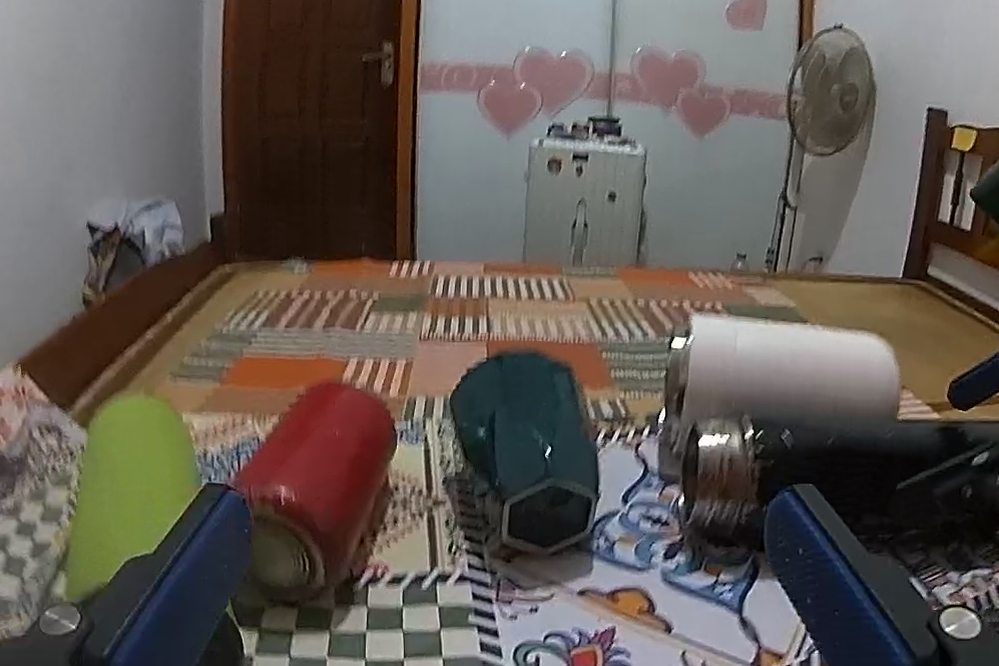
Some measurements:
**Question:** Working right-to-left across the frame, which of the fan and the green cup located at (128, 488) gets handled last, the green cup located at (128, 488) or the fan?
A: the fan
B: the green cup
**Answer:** B

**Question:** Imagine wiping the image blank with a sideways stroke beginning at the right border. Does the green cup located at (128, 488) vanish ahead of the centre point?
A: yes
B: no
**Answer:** B

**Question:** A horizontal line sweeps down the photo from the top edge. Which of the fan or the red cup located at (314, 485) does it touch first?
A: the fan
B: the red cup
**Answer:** A

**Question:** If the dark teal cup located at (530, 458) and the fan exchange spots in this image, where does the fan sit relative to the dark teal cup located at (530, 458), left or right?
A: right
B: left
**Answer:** B

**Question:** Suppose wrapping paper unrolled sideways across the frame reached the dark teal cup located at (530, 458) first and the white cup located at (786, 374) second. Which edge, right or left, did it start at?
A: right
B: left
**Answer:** B

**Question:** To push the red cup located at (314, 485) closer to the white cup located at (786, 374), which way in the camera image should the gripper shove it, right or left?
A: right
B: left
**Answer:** A

